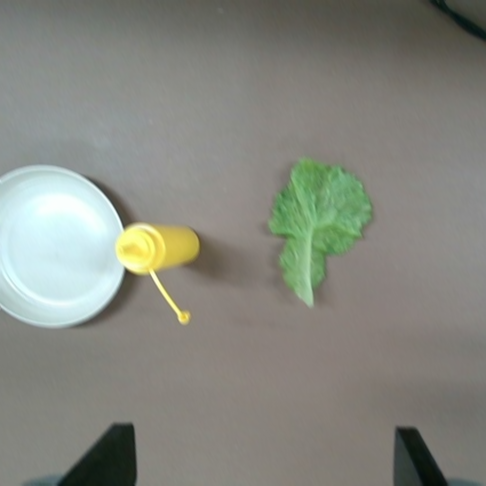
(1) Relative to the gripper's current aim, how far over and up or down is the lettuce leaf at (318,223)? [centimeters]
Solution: Right: 3.9 cm, up: 7.9 cm.
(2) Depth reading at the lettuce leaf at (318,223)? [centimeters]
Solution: 53.2 cm.
